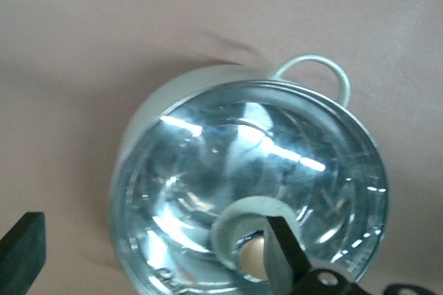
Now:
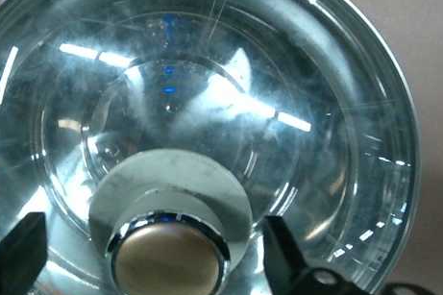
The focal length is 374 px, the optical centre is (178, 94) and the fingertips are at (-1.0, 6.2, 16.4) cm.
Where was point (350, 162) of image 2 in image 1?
[350, 191]
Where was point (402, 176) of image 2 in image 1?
[381, 199]
